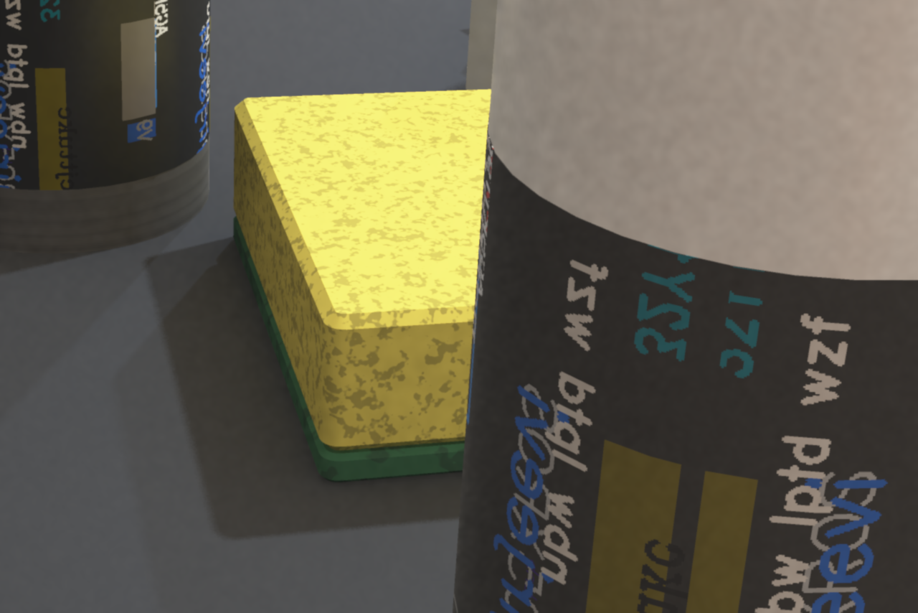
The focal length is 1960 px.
Input: Work out how far the point at (488, 339) is from the point at (72, 31). Answer in inches.
Output: 9.1 in
Input: Work out how far the point at (677, 362) is from the point at (141, 553). Answer in inches.
Output: 6.7 in
Input: Work out how far the point at (764, 278) is from the point at (523, 239). Answer in inches.
Output: 1.0 in
Input: From where the camera stands, is the point at (488, 339) or the point at (341, 497) closer?
Output: The point at (488, 339)
Input: How far is the point at (523, 239) from me, looking through this camera (inches)?
Output: 7.2 in
